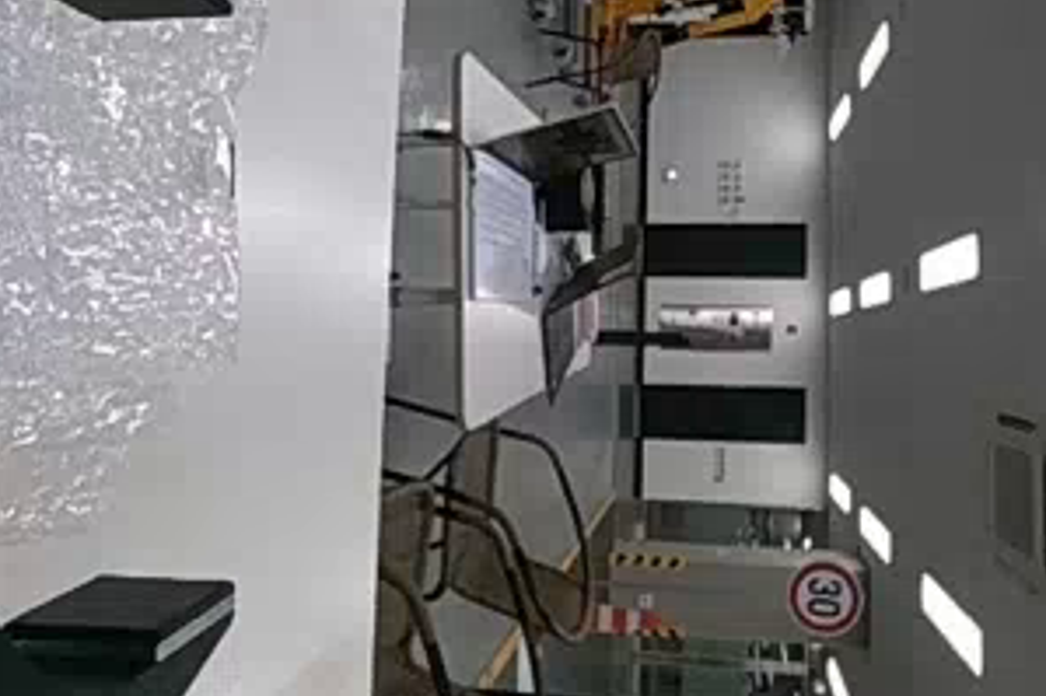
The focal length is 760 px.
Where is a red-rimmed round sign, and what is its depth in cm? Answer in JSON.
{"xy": [823, 596], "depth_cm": 452.8}
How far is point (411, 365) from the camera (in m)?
2.636
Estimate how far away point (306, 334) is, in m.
0.513
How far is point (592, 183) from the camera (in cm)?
169.4
